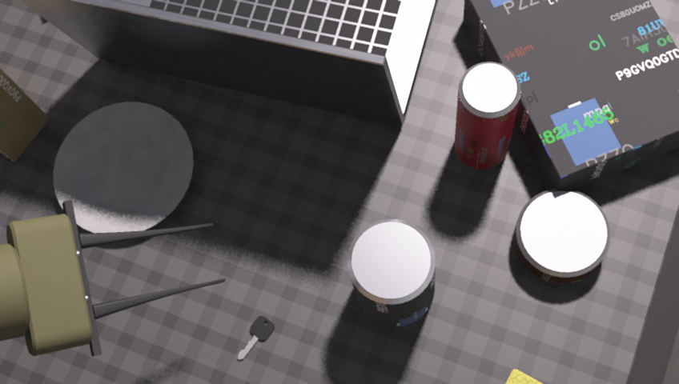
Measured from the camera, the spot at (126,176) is 91.2 cm away.
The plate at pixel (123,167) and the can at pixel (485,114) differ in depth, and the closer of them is the can.
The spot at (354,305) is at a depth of 85.0 cm.
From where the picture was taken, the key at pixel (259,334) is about 84.7 cm away.
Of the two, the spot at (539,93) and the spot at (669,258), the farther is the spot at (669,258).
